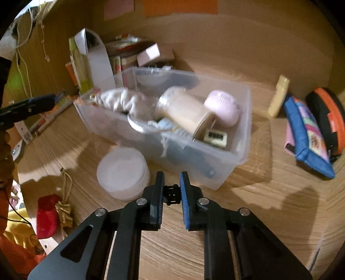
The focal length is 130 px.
Let me know the depth of the point at (154, 33).
A. 11 inches
B. 18 inches
C. 30 inches

A

Let me know the depth of the point at (242, 67).
A. 4 inches
B. 6 inches
C. 10 inches

C

Let me know the depth of the white round lid near (121, 170).
A. 3 inches
B. 6 inches

B

Let me know the depth of the point at (194, 70).
A. 12 inches
B. 6 inches

A

Let me know the depth of the point at (224, 37).
A. 5 inches
B. 26 inches
C. 8 inches
D. 15 inches

C

Let me know the depth of the point at (230, 191).
A. 8 inches
B. 3 inches
C. 4 inches
D. 6 inches

D

